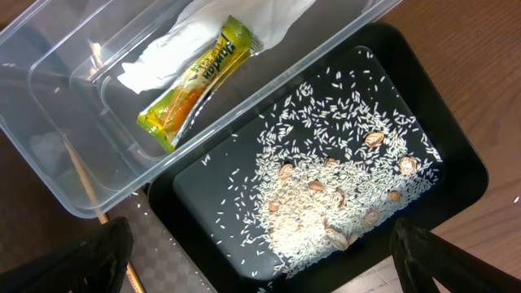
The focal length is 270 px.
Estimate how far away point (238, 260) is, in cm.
29.1
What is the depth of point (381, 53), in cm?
25.1
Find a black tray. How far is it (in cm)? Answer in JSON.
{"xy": [457, 192], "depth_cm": 26.0}
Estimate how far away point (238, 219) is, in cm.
28.5
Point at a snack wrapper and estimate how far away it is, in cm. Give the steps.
Position in the image: (165, 118)
Edges: (153, 135), (249, 30)
Size in pixels = √((249 − 153)² + (135 − 30)²) = 142 px
Real size ≈ 13.4 cm
Distance from the camera = focal length × real size ÷ size in pixels = 270 × 13.4 ÷ 142 = 25.5 cm
